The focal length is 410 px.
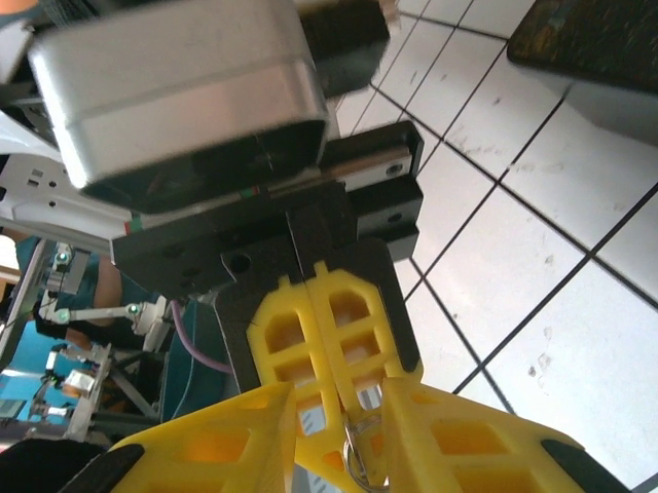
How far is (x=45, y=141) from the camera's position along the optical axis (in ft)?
0.68

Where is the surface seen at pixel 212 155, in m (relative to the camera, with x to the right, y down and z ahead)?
(-0.018, -0.015, 0.064)

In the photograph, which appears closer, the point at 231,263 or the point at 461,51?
the point at 231,263

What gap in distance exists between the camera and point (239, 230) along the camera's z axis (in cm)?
11.8

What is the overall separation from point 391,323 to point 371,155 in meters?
0.06

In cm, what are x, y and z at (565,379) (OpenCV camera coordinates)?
(13.4, 7.3, 22.7)

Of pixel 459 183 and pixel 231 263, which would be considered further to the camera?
pixel 459 183

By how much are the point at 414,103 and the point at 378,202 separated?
0.36 m

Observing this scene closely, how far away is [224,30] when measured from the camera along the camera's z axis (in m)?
0.06

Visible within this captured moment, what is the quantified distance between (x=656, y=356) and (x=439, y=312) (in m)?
0.15

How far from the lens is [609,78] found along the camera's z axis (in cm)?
16.8

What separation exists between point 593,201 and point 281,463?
0.824 feet

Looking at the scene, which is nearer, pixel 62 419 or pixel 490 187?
pixel 490 187

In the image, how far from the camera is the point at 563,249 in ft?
0.83

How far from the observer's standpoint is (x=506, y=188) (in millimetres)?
307

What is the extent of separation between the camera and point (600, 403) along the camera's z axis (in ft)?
0.69

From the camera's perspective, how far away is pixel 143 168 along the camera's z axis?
2.38 inches
